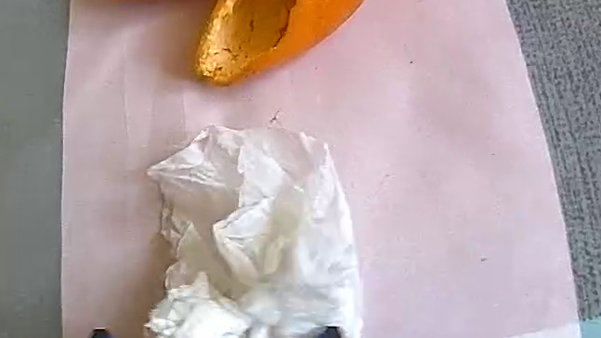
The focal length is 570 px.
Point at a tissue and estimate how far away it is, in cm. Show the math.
Location: (257, 227)
Endpoints: (164, 288), (361, 313)
Apparent size = √((361 - 164)² + (313 - 288)²) = 199 px
Real size ≈ 4.4 cm
Distance = focal length × real size / apparent size = 570 × 4.4 / 199 = 12.6 cm
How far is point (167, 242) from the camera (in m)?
0.145
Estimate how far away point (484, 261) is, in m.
0.126
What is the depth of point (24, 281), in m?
0.153
